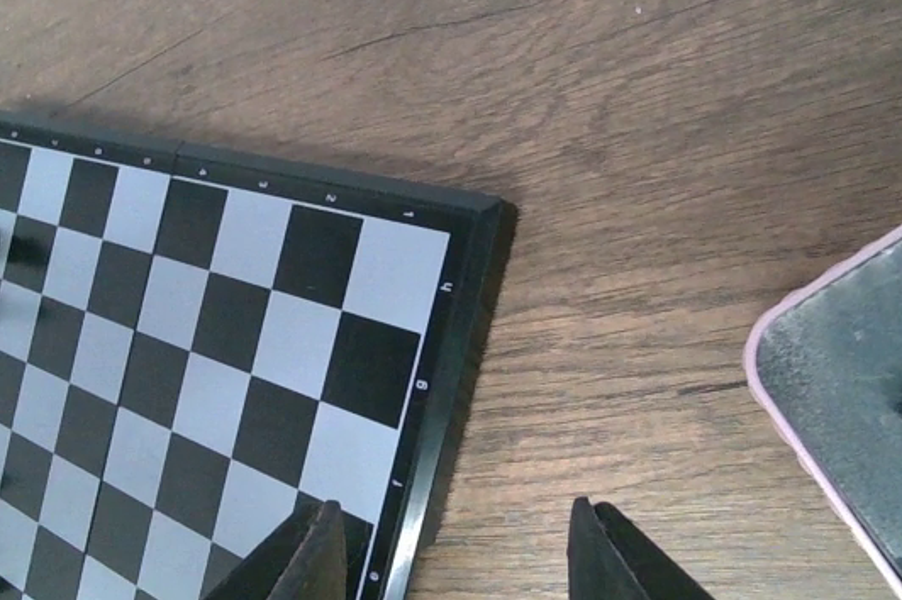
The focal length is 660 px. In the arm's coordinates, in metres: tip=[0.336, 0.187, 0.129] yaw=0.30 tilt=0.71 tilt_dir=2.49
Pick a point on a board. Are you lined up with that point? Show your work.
Board: pixel (234, 339)
Where the gripper would land if it went straight down: (623, 463)
Gap right in the picture: about -0.136 m
Gap up in the picture: about 0.039 m
Picture right, in the arm's axes = (cos(yaw), sin(yaw)) = (cos(0.30), sin(0.30)) = (0.955, 0.296)
Picture up, in the arm's axes = (-sin(yaw), cos(yaw)) = (-0.296, 0.955)
Move = gap right * picture right + gap up * picture up = -0.136 * (0.955, 0.296) + 0.039 * (-0.296, 0.955) = (-0.141, -0.003) m
New position = tip + move = (0.336, 0.187) + (-0.141, -0.003) = (0.195, 0.184) m
Distance to move = sqrt((-0.141)^2 + (-0.003)^2) = 0.141 m
Lined up (within 0.02 m)? 0.141 >= 0.02, so no
